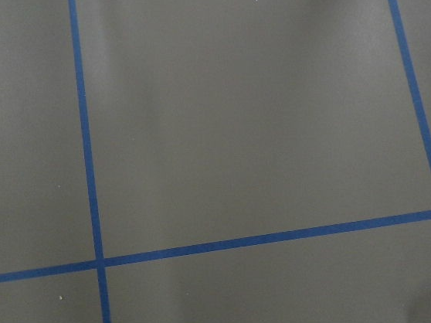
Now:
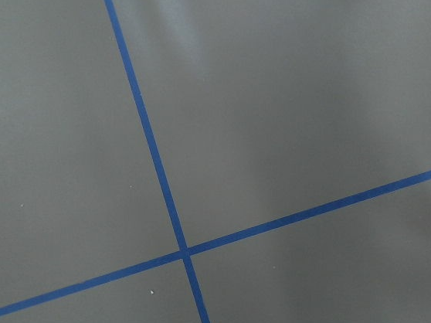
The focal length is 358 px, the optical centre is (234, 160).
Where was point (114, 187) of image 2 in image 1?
[43, 184]
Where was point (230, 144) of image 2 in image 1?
[164, 159]
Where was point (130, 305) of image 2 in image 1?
[38, 307]
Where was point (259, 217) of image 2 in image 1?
[181, 239]
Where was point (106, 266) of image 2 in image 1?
[22, 263]
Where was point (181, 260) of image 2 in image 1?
[95, 270]
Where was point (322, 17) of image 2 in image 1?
[280, 42]
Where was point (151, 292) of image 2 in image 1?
[61, 298]
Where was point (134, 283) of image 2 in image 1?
[46, 285]
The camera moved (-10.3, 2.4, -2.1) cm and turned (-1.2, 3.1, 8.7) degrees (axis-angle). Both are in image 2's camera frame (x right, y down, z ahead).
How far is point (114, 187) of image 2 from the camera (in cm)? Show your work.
Match in image 1: (43, 184)
Lens distortion: small
With the camera's turn undone = (43, 184) rotated by (1.2, -3.1, -8.7) degrees = (23, 208)
Shift in x = 23 − 114 = -91 px
Pixels from centre = 23 − 234 = -211 px
Depth = (focal length × move right − pixels from centre × move ahead) / shift = (358 × (-10.3) − (-211) × (-2.1)) / (-91) = (-3687.4 − 443.1) / (-91) = -4130.5 / (-91) = 45.4 cm
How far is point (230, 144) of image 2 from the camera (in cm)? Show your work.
Match in image 1: (164, 159)
Lens distortion: small
With the camera's turn undone = (164, 159) rotated by (1.2, -3.1, -8.7) degrees = (144, 164)
Shift in x = 144 − 230 = -86 px
Pixels from centre = 144 − 234 = -90 px
Depth = (focal length × move right − pixels from centre × move ahead) / shift = (358 × (-10.3) − (-90) × (-2.1)) / (-86) = (-3687.4 − 189) / (-86) = -3876.4 / (-86) = 45.1 cm
